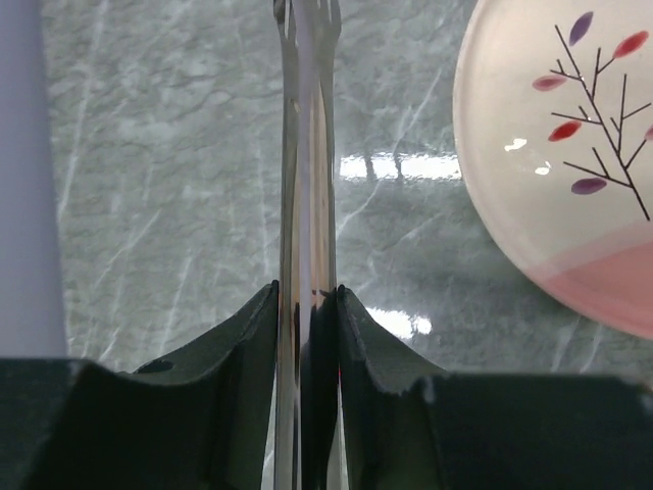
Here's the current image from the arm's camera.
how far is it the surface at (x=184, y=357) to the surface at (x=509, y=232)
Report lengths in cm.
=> I get 15.9cm.
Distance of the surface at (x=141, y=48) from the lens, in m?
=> About 0.265m from the camera.
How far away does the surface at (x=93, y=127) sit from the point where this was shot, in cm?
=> About 29.0cm from the camera.
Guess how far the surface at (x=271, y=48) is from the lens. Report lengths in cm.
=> Roughly 23.1cm.
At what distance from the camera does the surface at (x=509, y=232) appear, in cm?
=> Maybe 18.6cm.
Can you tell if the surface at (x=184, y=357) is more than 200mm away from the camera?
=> No.
